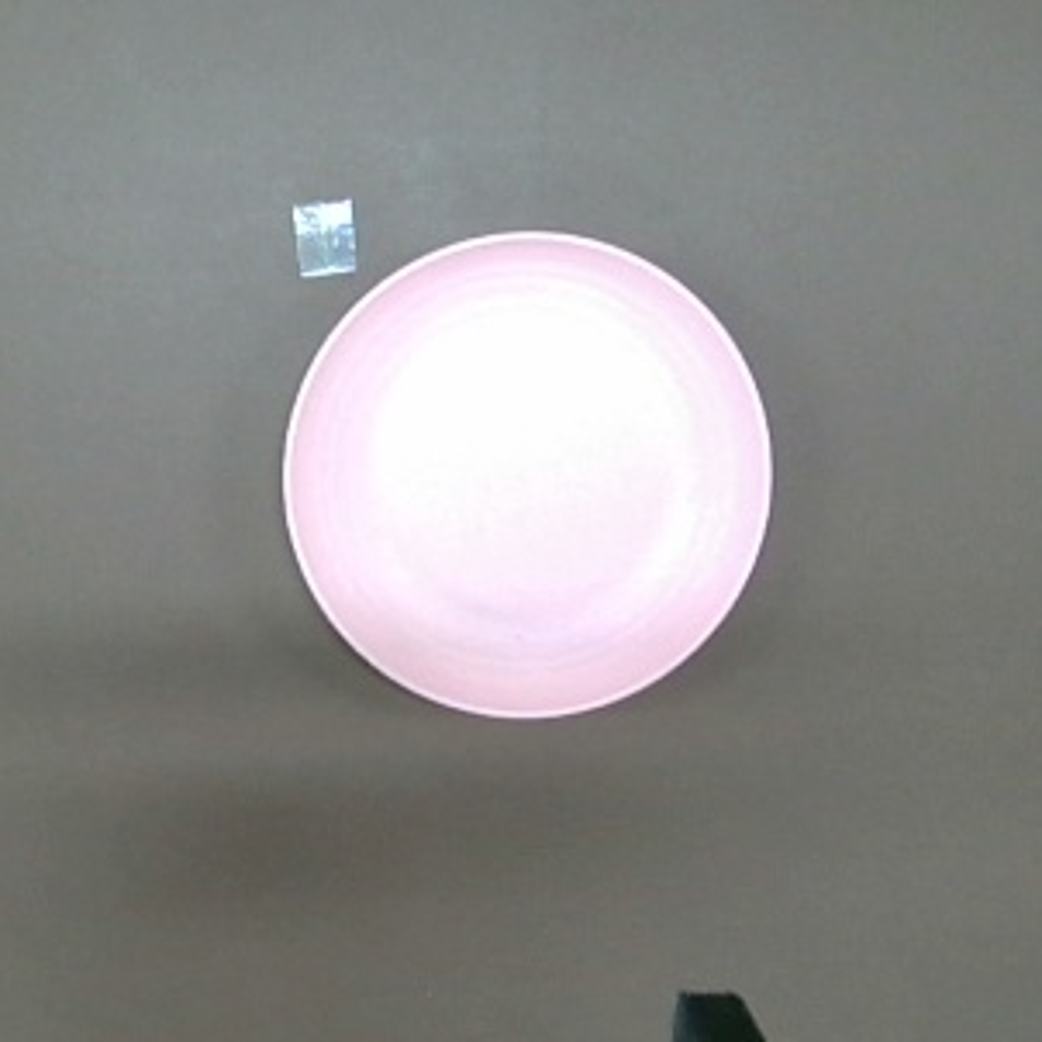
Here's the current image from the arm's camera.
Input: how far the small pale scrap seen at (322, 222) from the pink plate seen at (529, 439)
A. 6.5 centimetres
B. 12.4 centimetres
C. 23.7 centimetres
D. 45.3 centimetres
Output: B
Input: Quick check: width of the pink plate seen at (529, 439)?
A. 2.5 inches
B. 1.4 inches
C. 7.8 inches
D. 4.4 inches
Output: C
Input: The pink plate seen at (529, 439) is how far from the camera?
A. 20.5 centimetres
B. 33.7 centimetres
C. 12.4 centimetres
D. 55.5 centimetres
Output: D
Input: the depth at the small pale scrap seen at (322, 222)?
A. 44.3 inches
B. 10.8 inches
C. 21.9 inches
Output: C
